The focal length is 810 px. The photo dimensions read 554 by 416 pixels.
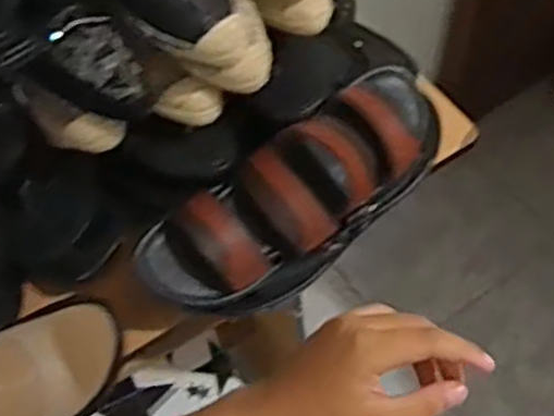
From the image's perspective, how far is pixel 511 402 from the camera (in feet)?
4.681

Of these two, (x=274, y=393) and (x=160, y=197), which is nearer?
(x=274, y=393)

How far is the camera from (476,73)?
5.229 ft

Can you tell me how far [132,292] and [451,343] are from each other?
1.268ft

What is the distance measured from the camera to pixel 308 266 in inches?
29.77

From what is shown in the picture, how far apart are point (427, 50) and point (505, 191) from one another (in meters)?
0.455

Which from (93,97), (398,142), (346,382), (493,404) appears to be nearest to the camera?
(346,382)

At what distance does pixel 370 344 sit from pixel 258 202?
30.2cm

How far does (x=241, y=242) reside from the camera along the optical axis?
0.721 metres

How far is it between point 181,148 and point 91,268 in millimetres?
142

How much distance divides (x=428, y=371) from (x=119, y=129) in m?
0.373

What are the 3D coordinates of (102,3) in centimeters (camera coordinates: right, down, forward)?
(-14.6, -17.1, 68.9)

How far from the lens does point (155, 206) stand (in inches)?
30.53

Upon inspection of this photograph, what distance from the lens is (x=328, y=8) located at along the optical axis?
76.2 cm

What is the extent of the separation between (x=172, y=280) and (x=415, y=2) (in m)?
0.847

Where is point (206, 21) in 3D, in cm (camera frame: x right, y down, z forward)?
(-5.9, -15.4, 68.0)

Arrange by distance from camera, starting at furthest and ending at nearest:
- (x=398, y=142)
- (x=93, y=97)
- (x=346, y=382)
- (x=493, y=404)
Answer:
(x=493, y=404) → (x=398, y=142) → (x=93, y=97) → (x=346, y=382)

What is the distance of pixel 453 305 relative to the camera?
1.534 meters

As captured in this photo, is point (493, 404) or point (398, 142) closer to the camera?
point (398, 142)

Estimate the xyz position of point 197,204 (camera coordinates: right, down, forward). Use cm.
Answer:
(-7.1, -0.3, 72.5)

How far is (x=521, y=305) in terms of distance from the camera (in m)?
1.511

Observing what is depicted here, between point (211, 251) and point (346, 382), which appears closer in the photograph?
point (346, 382)

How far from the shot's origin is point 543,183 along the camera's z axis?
5.756ft
